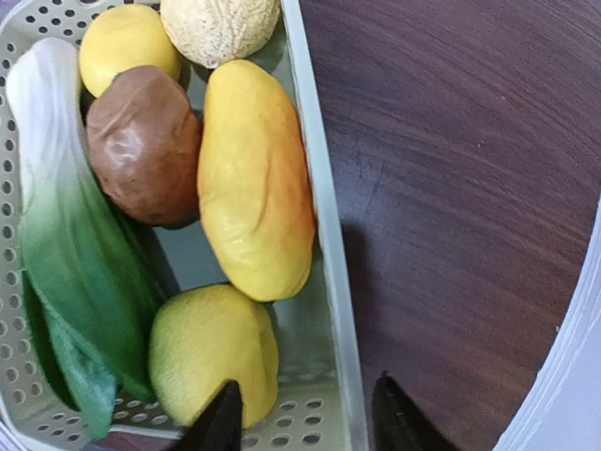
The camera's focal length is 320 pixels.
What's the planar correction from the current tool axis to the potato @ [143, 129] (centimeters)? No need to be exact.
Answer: Left: 7 cm, up: 8 cm.
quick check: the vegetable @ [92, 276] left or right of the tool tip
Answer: Left.
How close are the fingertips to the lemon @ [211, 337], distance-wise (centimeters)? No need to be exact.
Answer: About 5 cm.
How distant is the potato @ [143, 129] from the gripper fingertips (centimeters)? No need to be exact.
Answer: About 12 cm.
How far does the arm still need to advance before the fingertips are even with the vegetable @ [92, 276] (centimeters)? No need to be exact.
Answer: About 4 cm.
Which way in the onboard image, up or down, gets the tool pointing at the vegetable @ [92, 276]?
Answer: Up.
